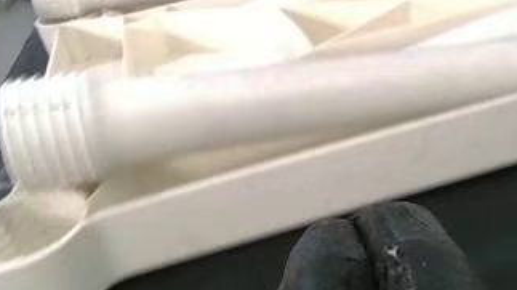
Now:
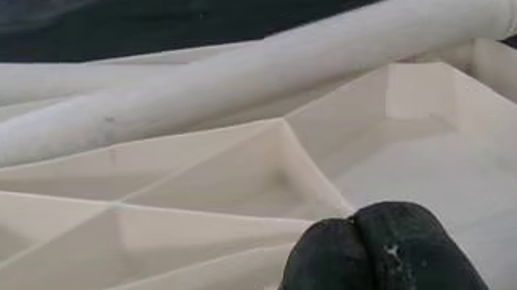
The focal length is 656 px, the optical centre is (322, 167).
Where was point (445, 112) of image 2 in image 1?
out of view
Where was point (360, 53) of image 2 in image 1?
out of view
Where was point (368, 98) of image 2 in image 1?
out of view
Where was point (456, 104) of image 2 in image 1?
out of view
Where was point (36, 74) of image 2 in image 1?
out of view
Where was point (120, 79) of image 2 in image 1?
out of view
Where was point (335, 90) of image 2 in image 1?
out of view
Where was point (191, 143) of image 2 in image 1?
out of view
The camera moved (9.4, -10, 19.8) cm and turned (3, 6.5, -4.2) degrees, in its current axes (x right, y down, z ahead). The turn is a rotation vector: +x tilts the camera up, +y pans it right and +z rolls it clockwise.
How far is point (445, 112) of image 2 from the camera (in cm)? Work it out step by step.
Same point in image 1: out of view, so can't triangulate
Depth by eye ≈ 37.2 cm
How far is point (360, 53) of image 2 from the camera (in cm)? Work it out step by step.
Same point in image 1: out of view, so can't triangulate
Depth by eye ≈ 36.6 cm
